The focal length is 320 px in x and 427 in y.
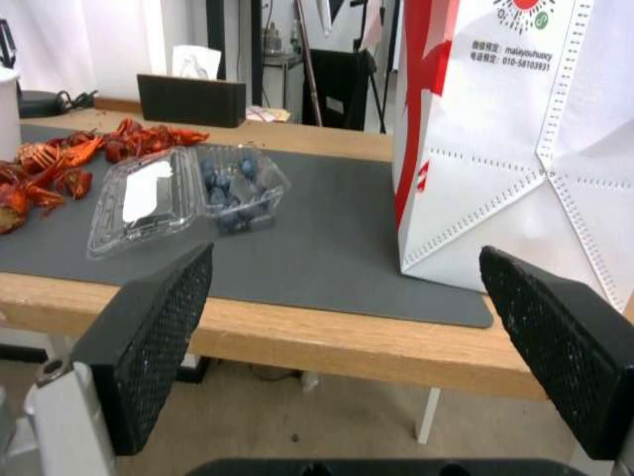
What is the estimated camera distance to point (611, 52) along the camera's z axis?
0.225m

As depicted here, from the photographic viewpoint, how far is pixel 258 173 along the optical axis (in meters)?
0.446

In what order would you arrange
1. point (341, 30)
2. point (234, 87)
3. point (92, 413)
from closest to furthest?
point (92, 413) → point (234, 87) → point (341, 30)

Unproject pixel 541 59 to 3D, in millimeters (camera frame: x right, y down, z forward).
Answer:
(164, -101, 236)

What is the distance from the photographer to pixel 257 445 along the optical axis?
1038 mm

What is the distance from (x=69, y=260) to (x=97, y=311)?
7.9 centimetres

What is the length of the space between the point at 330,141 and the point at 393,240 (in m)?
0.406

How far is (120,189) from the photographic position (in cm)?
38.4

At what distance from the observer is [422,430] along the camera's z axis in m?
1.078

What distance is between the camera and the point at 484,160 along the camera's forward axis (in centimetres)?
26.6

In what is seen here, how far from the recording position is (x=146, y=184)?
0.376 meters

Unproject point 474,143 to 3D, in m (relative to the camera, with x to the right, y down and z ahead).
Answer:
(0.128, -0.060, 0.264)

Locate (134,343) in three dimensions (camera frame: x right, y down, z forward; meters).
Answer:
(-0.042, 0.017, 0.072)

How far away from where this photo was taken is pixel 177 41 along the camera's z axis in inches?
34.03

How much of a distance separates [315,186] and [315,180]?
24 millimetres

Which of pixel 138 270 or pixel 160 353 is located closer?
pixel 160 353

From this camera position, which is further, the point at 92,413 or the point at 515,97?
the point at 515,97

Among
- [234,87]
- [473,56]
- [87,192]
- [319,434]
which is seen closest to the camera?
[473,56]

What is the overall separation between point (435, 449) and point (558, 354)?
3.847ft

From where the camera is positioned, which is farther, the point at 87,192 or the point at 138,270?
the point at 87,192

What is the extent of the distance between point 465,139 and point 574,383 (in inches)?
8.49

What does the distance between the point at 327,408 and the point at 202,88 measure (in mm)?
887

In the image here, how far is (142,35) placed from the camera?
0.768 meters
